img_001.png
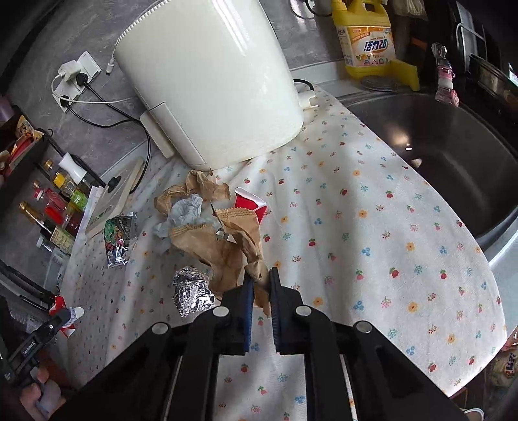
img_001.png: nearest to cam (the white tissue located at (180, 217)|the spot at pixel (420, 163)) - the white tissue located at (180, 217)
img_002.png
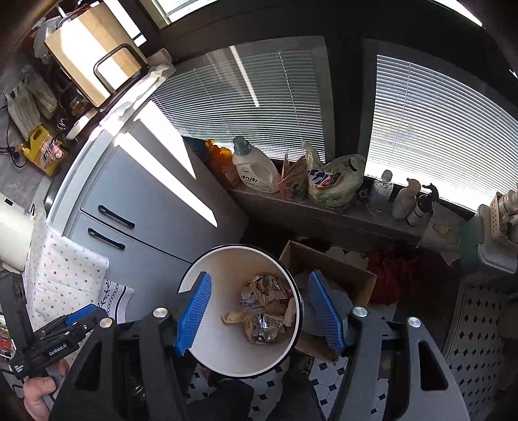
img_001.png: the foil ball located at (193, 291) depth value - 15.2 cm
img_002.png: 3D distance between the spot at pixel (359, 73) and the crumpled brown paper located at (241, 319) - 66.6 cm
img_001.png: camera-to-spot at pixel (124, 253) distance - 24.1 cm
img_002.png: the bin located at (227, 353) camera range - 35.2 cm
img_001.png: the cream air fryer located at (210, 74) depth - 16.8 cm
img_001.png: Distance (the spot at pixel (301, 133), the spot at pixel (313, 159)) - 6.4 cm
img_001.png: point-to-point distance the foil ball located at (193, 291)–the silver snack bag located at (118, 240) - 18.5 cm
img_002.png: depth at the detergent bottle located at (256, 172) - 67.2 cm
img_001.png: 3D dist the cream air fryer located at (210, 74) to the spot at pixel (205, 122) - 6.2 cm
